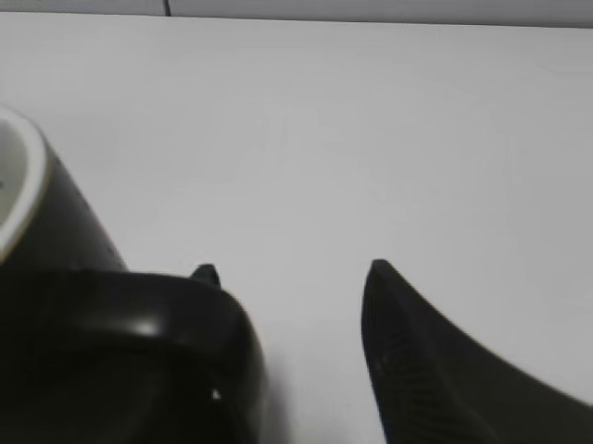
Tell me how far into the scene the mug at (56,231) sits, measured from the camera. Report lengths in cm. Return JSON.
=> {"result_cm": 7.2}
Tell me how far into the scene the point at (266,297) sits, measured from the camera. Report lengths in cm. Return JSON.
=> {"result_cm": 15.4}
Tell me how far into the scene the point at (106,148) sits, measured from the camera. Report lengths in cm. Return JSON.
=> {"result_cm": 21.6}
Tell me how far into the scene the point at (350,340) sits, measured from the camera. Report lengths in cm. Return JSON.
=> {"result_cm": 14.2}
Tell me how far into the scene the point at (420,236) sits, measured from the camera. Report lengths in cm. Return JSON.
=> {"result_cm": 17.1}
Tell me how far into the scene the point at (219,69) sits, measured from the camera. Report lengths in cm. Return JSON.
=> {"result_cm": 26.7}
